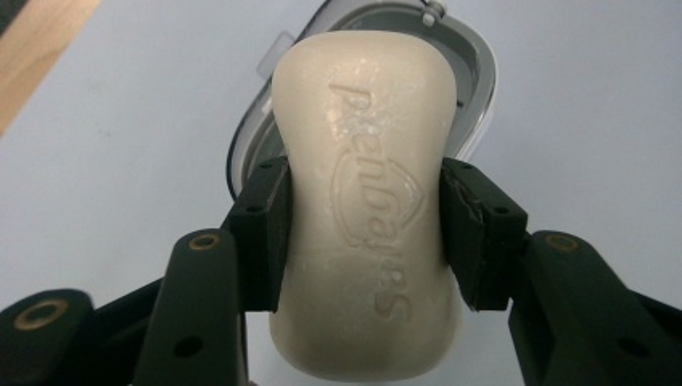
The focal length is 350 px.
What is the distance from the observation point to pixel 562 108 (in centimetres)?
19.8

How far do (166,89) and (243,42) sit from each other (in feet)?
0.18

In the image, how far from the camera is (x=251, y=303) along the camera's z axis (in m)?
0.08

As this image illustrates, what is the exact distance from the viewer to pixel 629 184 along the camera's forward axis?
7.63 inches

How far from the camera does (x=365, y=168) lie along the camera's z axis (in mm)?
92

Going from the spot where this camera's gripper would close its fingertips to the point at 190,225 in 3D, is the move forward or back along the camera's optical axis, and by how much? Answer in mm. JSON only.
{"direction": "forward", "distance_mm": 93}

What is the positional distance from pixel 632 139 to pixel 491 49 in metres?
0.09

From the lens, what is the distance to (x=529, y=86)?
200mm

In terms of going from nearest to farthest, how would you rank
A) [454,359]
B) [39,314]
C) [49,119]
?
[39,314] < [454,359] < [49,119]

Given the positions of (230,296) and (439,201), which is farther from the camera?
(439,201)

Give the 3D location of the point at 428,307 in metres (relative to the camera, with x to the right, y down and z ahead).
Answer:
(0.023, 0.030, 0.091)

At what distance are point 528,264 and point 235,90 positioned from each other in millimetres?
185

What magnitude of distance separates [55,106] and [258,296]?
0.21 m

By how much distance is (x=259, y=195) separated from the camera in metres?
0.08

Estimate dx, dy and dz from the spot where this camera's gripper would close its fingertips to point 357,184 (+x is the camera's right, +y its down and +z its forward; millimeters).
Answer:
(0, 2, -16)

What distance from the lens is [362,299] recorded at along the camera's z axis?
3.54 inches

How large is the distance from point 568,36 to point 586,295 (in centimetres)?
20.0

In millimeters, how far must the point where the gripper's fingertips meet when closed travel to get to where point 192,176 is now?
133

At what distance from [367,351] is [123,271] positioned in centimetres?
17.1

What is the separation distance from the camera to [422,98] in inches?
3.75

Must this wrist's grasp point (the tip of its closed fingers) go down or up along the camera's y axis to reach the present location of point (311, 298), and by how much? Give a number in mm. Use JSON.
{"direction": "down", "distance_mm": 32}

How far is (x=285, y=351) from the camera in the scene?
0.10m

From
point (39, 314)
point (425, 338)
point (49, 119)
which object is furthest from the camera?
point (49, 119)

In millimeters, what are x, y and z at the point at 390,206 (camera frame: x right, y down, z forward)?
(13, 3, 92)

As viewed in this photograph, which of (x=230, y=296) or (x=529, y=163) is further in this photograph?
(x=529, y=163)

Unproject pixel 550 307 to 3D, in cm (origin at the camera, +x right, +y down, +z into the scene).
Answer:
(3.8, 2.1, 6.2)
